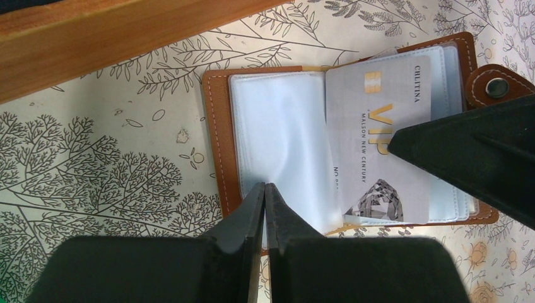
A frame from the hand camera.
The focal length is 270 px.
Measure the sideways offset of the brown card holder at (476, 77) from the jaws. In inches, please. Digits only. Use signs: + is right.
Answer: 4.1
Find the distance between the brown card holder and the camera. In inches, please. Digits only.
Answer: 5.1
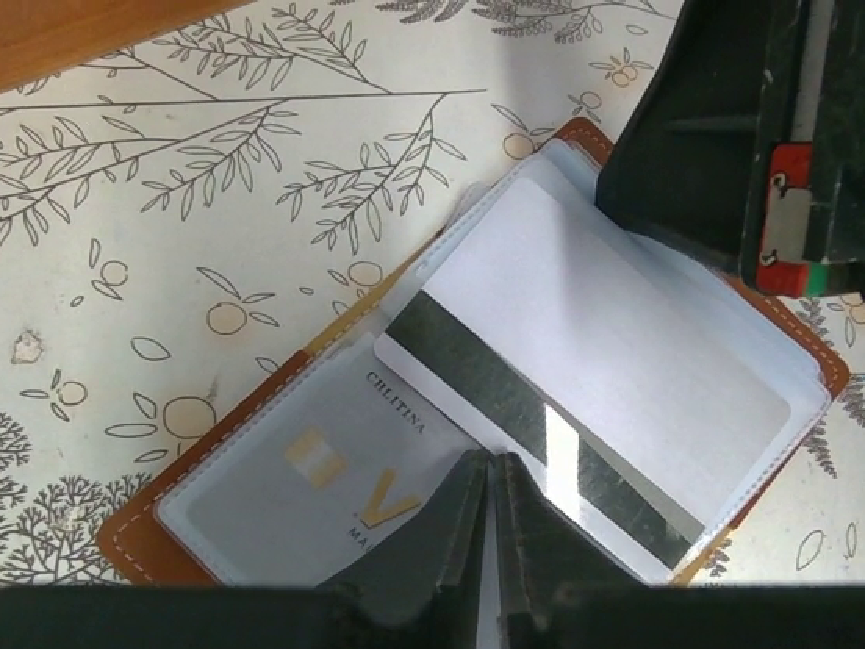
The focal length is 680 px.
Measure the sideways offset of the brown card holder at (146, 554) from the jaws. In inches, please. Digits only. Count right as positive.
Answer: -2.8
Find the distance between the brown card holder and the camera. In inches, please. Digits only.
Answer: 5.5
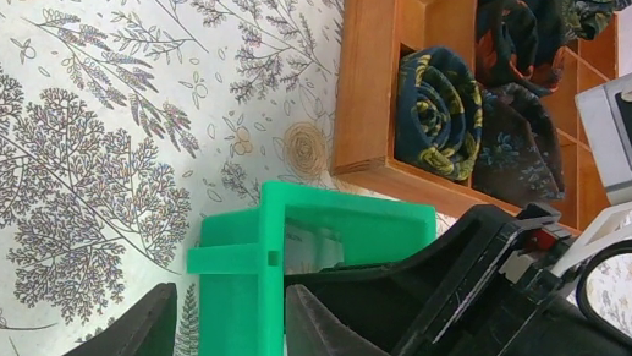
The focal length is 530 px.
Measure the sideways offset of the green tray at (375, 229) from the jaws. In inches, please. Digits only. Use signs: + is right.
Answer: 3.1
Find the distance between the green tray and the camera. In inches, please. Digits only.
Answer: 11.6
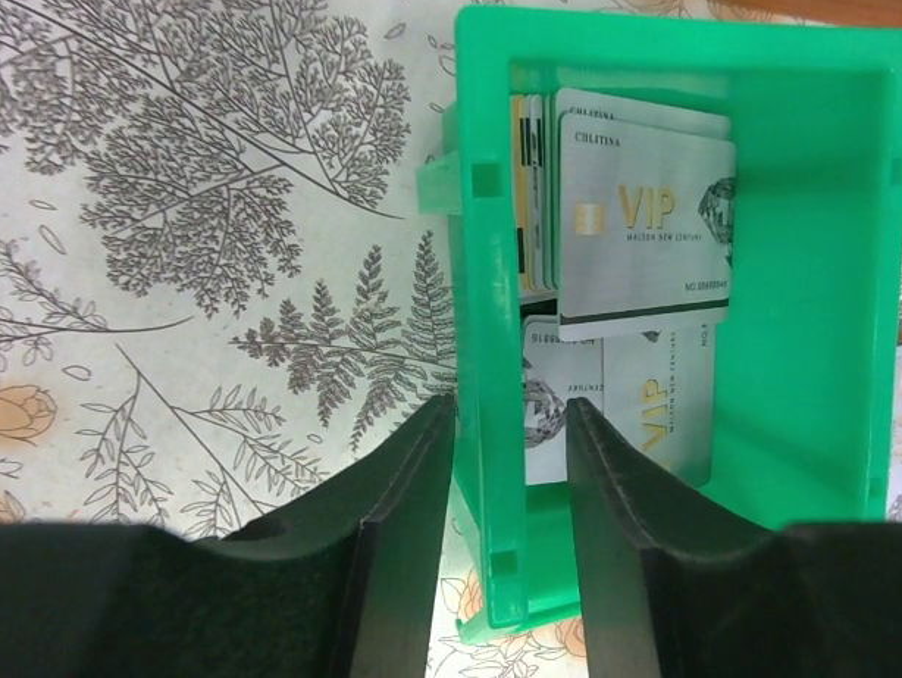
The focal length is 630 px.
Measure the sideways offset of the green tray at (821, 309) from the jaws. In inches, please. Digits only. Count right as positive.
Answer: 3.6
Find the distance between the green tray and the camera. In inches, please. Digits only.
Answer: 7.4
